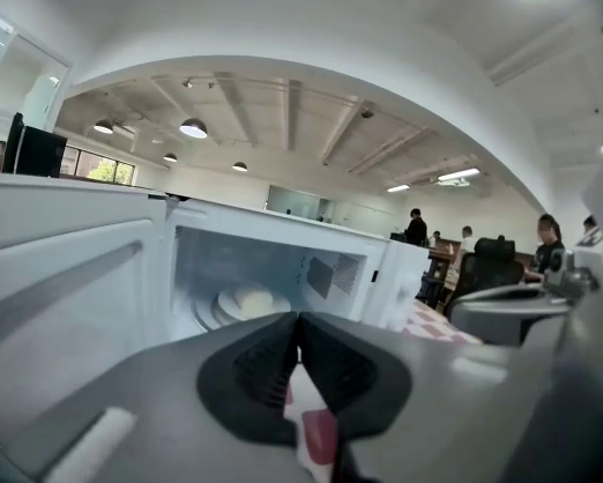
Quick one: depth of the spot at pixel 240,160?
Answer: 4.78 m.
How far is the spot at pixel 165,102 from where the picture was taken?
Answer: 2.64 m.
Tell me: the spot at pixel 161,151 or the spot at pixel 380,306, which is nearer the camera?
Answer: The spot at pixel 380,306.
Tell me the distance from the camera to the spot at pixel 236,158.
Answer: 4.75 m.
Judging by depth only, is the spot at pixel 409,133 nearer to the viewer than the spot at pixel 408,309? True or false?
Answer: False.
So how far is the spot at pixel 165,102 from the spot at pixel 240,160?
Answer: 2.61 m.
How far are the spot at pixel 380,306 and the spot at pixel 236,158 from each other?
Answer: 5.60 m.
